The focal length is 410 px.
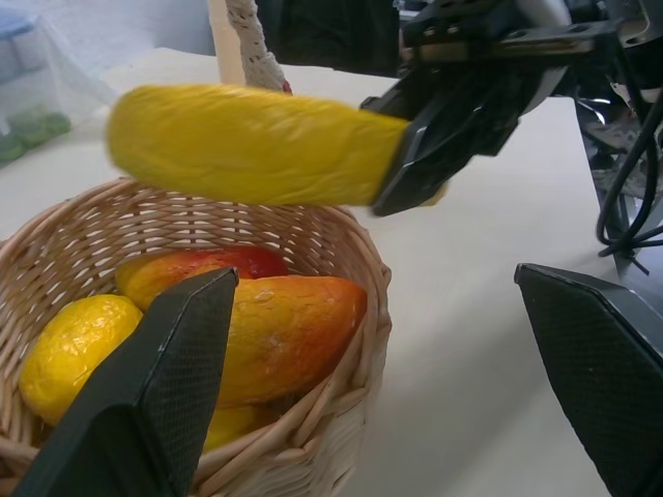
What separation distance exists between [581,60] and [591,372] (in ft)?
0.358

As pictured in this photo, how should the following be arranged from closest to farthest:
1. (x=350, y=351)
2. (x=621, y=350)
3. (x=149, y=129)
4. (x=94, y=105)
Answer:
(x=621, y=350)
(x=149, y=129)
(x=350, y=351)
(x=94, y=105)

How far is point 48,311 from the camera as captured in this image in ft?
0.759

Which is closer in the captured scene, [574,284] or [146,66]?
[574,284]

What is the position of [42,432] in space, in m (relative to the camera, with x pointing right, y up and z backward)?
(-0.144, -0.091, -0.202)

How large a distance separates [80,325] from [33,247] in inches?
1.93

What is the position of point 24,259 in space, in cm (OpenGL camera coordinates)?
(-16.2, -0.5, -21.5)

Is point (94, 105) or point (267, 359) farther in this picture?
point (94, 105)

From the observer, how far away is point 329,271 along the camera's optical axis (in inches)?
10.59

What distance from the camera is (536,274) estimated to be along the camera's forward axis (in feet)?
0.312

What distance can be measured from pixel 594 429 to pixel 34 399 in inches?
9.05

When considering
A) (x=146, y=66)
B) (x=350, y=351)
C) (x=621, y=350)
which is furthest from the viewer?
(x=146, y=66)

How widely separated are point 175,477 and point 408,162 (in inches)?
4.36

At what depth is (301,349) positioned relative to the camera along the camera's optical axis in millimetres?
180

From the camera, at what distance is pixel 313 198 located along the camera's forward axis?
0.470 ft

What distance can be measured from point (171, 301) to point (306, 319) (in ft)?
0.363

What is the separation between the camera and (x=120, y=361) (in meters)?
0.063

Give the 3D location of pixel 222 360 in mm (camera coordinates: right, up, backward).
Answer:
(-24, -24, -90)

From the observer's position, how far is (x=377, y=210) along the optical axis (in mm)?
150

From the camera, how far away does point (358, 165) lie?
5.42 inches

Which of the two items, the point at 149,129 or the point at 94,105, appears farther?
the point at 94,105

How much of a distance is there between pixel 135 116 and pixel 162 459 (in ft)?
0.360

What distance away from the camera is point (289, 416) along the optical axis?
0.471 ft
